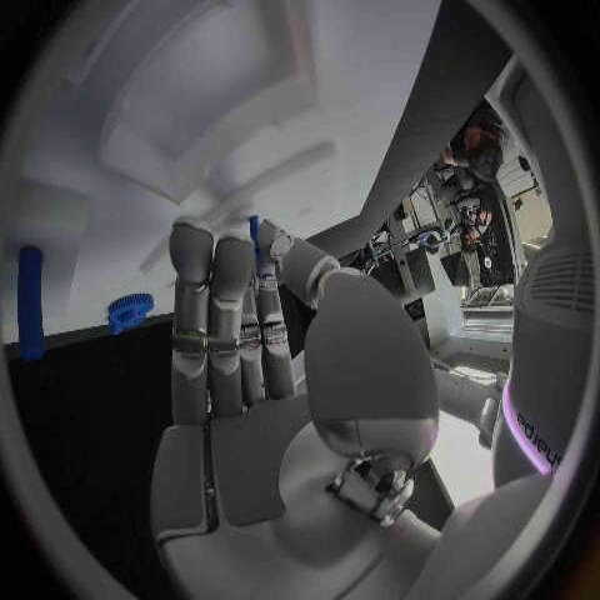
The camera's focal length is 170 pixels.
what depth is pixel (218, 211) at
about 10.5 cm
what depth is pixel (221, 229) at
about 12.5 cm
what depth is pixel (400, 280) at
about 115.3 cm
